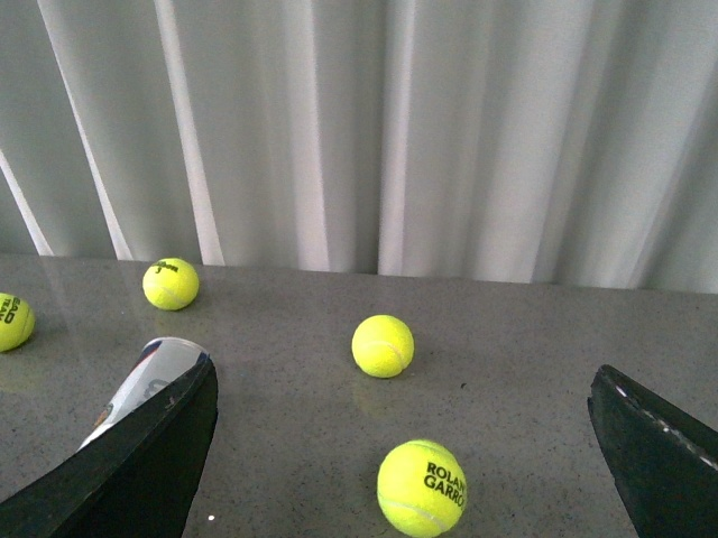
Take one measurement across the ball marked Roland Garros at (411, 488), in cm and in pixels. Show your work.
Actual size ~ 6.4 cm
Edges: (377, 488), (467, 488)
Size in pixels = 467 - 377 = 90 px
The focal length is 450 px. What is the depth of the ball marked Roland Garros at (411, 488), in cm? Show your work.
Depth = focal length * actual size / size in pixels = 450 * 6.4 / 90 = 32.0 cm
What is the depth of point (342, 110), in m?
0.565
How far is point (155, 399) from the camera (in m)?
0.083
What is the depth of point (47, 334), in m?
0.552
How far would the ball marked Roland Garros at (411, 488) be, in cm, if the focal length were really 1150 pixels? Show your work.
Depth = focal length * actual size / size in pixels = 1150 * 6.4 / 90 = 81.8 cm
